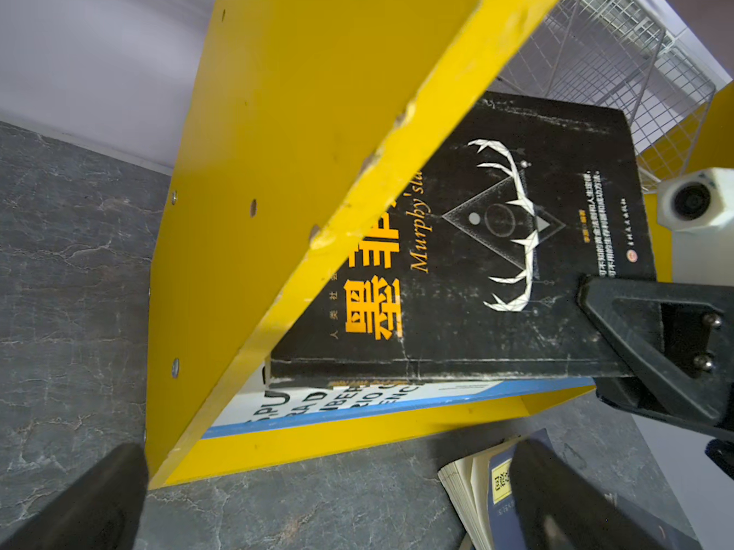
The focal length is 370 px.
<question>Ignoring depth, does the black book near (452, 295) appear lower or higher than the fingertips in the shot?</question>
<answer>higher</answer>
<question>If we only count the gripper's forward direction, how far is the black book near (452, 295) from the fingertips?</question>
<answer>approx. 0.083 meters</answer>
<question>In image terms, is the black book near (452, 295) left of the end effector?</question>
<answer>no</answer>
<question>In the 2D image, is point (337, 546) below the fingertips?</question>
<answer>yes</answer>
